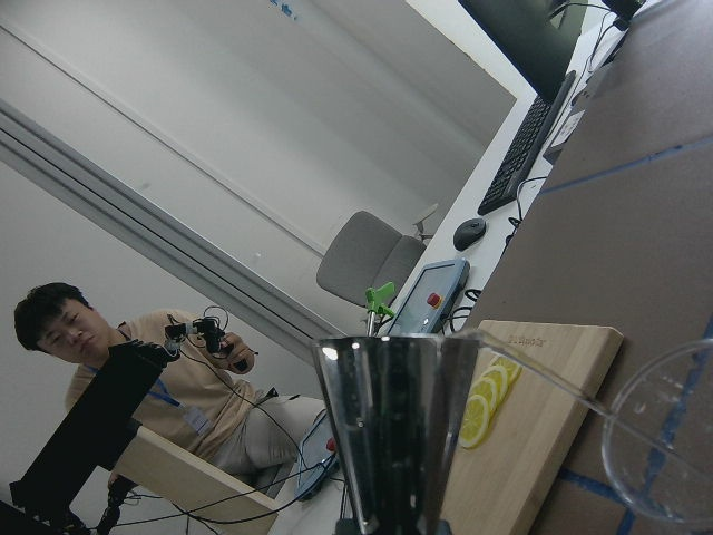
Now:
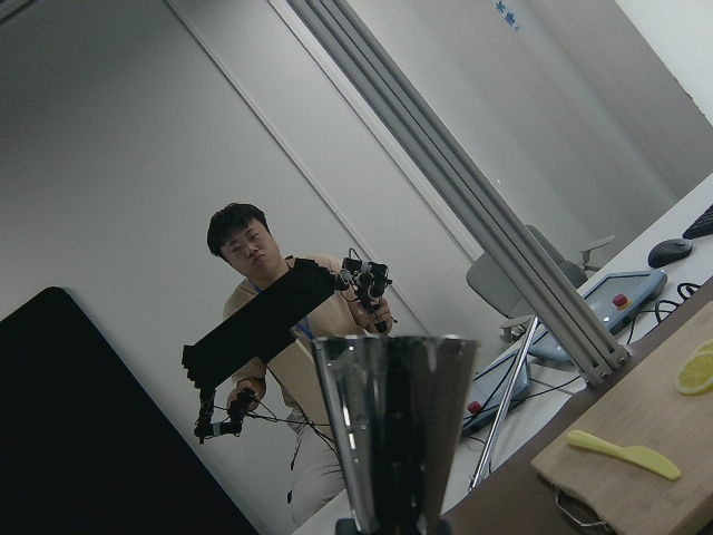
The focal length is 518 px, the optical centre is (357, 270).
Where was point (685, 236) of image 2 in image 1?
[479, 212]
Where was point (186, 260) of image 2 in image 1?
[15, 351]
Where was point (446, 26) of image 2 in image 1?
[226, 28]
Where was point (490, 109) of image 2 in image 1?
[296, 103]
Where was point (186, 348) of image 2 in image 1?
[13, 486]
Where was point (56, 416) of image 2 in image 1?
out of view
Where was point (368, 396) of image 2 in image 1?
moved
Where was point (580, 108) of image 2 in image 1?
[377, 85]
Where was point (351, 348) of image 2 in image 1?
moved
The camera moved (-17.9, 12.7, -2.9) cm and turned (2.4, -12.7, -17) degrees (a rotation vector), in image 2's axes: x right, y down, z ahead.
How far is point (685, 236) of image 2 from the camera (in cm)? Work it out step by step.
Same point in image 1: (479, 212)
Lens distortion: small
Without the rotation = (479, 212) rotated by (-2.4, 12.7, 17) degrees = (617, 289)
Disparity in x = 617 - 685 = -68 px
Pixels from centre = 617 - 357 = 260 px
Depth = (focal length * move right - pixels from centre * move ahead) / disparity = (518 * (-17.9) - 260 * (-2.9)) / (-68) = (-9272.2 - (-754)) / (-68) = -8518.2 / (-68) = 125.3 cm
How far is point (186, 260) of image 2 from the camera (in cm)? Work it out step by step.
Same point in image 1: (15, 351)
Lens distortion: small
Without the rotation = (15, 351) rotated by (-2.4, 12.7, 17) degrees = (148, 286)
Disparity in x = 148 - 186 = -38 px
Pixels from centre = 148 - 357 = -209 px
Depth = (focal length * move right - pixels from centre * move ahead) / disparity = (518 * (-17.9) - (-209) * (-2.9)) / (-38) = (-9272.2 - 606.1) / (-38) = -9878.3 / (-38) = 260.0 cm
